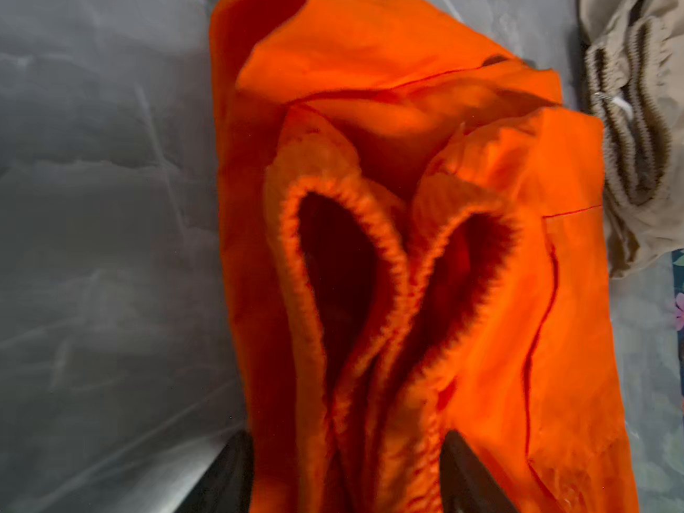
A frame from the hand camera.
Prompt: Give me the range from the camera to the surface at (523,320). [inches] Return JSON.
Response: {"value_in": 6.6}

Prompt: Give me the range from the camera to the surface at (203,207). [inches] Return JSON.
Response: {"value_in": 4.3}

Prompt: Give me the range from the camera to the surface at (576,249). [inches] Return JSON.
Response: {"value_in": 8.1}

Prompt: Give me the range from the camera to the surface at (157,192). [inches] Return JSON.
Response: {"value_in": 4.0}

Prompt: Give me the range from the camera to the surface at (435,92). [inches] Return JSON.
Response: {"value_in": 5.7}

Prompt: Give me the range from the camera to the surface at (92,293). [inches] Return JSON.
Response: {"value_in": 3.6}

